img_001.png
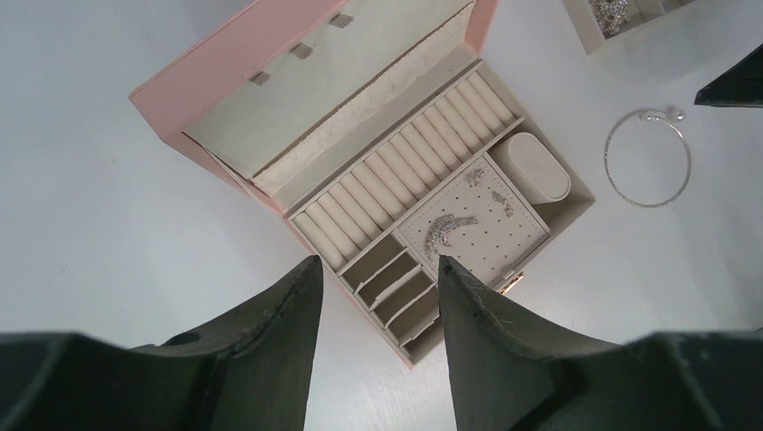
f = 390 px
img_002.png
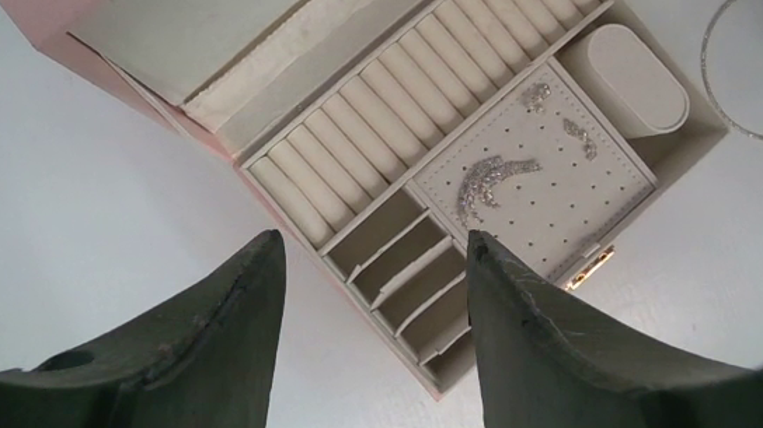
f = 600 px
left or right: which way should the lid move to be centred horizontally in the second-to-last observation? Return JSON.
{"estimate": "left"}

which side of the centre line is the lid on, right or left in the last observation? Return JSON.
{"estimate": "right"}

